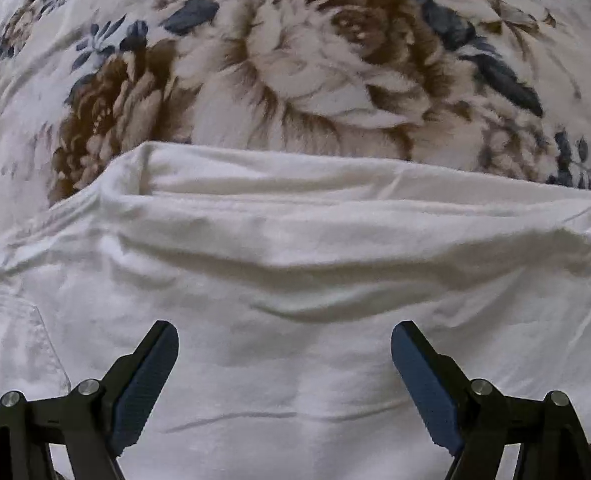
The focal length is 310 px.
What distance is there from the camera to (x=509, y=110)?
139mm

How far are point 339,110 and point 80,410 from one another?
0.555 ft

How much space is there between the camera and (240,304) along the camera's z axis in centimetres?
13.0

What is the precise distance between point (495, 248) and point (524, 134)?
8.2cm

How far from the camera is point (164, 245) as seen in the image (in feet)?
0.449

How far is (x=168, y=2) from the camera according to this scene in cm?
18.3

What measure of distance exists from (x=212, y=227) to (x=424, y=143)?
4.50 inches

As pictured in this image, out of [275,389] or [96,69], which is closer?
[275,389]

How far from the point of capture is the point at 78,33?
7.85 inches

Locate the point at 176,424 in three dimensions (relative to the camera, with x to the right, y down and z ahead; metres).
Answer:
(-0.061, 0.097, 0.130)

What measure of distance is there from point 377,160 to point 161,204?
109 millimetres

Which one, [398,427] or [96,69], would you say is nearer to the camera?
[398,427]

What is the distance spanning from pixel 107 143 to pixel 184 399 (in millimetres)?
169

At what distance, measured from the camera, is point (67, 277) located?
0.146 metres

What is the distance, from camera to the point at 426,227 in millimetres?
121

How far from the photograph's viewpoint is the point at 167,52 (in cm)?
17.5

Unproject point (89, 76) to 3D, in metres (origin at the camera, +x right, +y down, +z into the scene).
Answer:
(-0.169, -0.136, 0.186)

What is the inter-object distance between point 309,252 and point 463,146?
10.1 cm

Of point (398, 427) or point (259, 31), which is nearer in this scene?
point (398, 427)

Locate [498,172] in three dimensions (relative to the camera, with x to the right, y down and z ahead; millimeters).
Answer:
(108, -35, 134)

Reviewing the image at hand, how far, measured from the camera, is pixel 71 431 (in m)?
0.047
